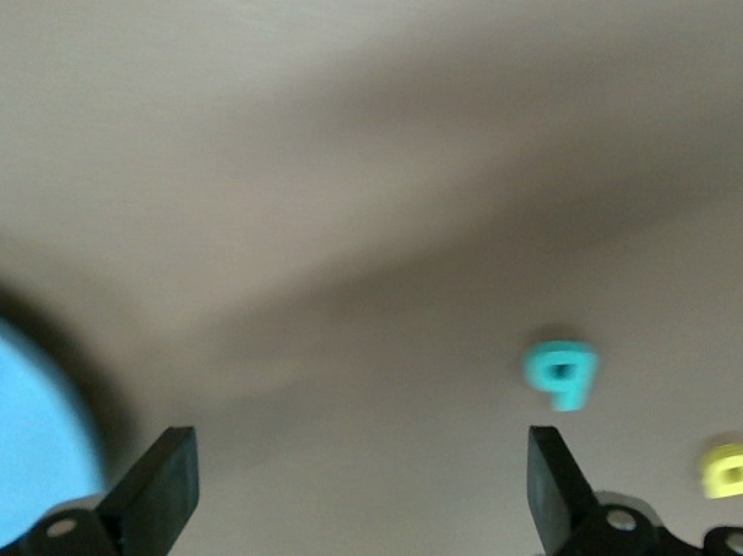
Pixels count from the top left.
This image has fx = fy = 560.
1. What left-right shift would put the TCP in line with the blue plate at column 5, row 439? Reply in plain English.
The side offset from the fingertips to the blue plate at column 5, row 439 works out to 6.7 inches to the left.
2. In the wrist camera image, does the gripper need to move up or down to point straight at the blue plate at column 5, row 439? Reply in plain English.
In this camera frame, the fingers aim at the blue plate at column 5, row 439 once they move down.
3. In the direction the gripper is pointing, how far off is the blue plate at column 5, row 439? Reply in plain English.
The gripper's remaining advance to be level with the blue plate at column 5, row 439 is 3.4 inches.
